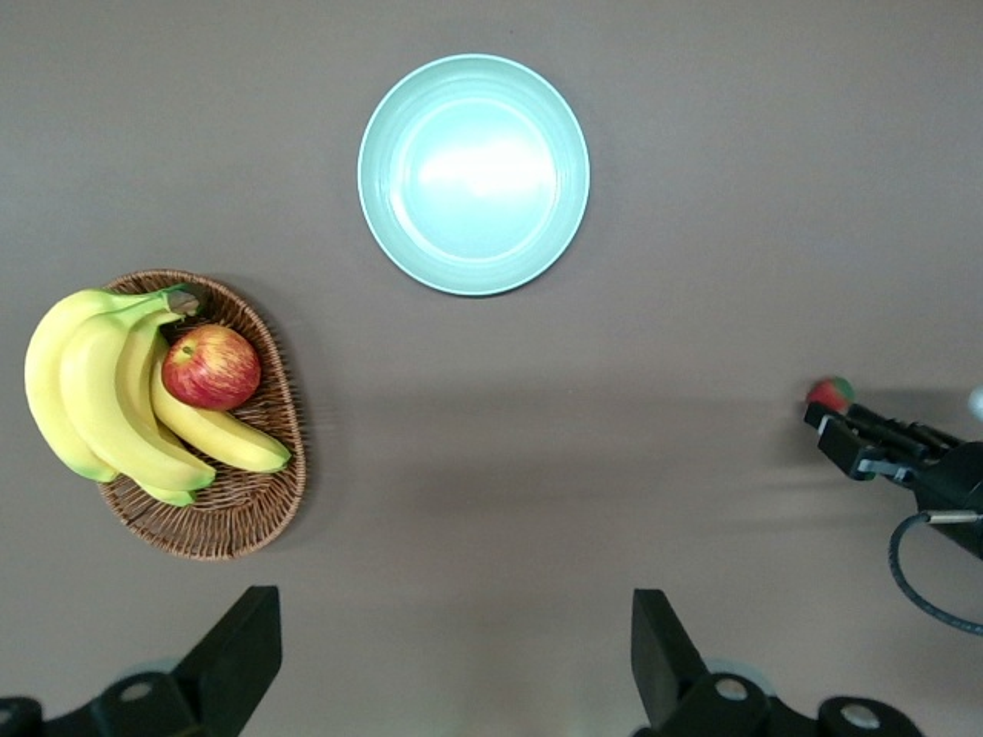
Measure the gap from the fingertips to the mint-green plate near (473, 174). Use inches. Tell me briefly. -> About 16.9 in.
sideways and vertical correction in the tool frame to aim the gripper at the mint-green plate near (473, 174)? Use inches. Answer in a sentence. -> It's 0.4 in left and 8.1 in up.
